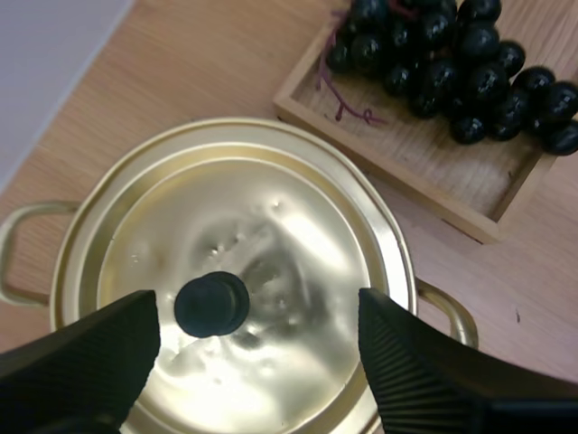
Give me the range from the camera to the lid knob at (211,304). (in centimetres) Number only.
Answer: 13.6
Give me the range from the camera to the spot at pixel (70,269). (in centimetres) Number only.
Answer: 16.9
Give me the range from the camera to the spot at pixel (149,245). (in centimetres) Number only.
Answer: 17.1
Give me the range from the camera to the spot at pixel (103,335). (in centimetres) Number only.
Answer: 8.7
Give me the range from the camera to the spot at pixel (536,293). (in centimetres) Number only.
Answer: 21.5
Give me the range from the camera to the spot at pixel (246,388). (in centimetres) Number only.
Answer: 15.8
